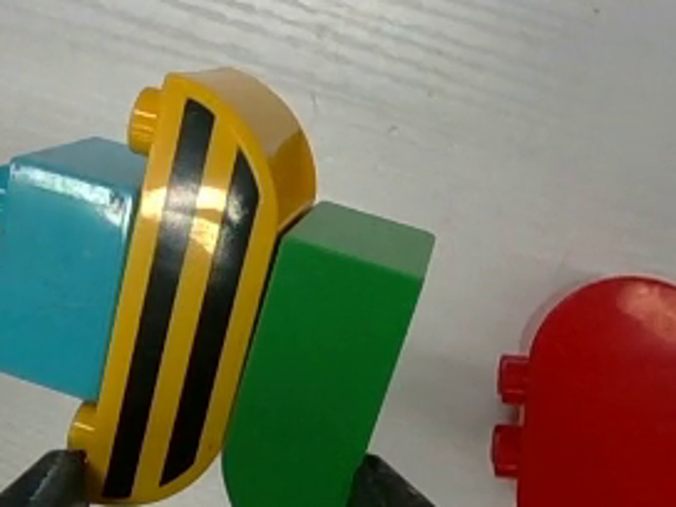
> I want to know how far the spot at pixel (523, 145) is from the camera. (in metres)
0.234
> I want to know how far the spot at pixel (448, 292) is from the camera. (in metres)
0.235
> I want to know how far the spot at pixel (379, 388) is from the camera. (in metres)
0.128
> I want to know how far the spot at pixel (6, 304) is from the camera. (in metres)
0.133
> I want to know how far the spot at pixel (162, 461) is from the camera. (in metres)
0.134
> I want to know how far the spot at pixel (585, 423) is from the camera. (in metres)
0.199
